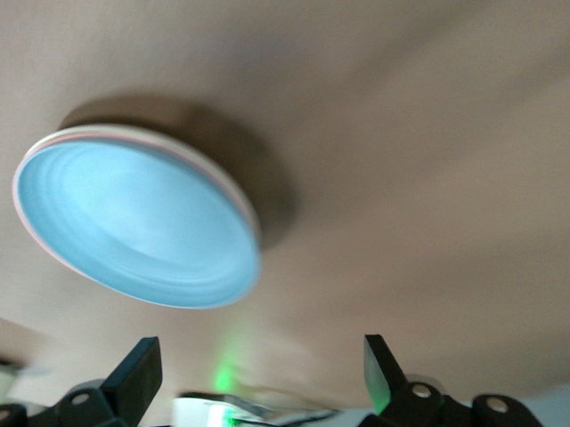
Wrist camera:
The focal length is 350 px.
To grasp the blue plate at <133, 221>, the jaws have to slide left.
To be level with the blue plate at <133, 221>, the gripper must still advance 0.142 m.
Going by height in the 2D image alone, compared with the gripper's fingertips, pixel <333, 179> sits higher.
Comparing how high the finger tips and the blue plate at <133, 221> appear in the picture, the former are lower.
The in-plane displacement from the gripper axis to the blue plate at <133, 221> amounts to 0.122 m left and 0.038 m up.
